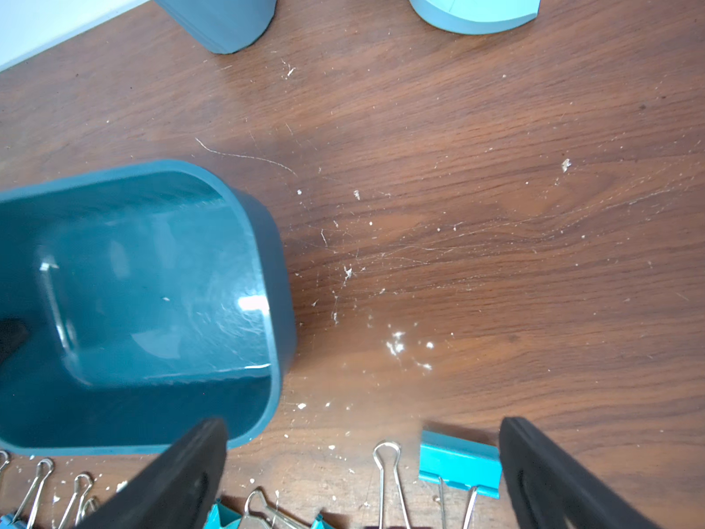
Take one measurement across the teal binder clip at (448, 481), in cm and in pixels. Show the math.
True span ≈ 5.0 cm
Edges: (420, 478), (498, 488)
Span in pixels = √((498 - 420)² + (488 - 478)²) = 79 px
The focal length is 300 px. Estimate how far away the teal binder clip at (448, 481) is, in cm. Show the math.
Depth = focal length · true span / span in pixels = 300 · 5.0 / 79 = 19.0 cm
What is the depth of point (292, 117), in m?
0.313
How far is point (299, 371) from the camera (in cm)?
24.9
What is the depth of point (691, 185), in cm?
20.8
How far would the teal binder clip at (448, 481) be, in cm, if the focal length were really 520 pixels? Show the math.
Depth = focal length · true span / span in pixels = 520 · 5.0 / 79 = 32.9 cm
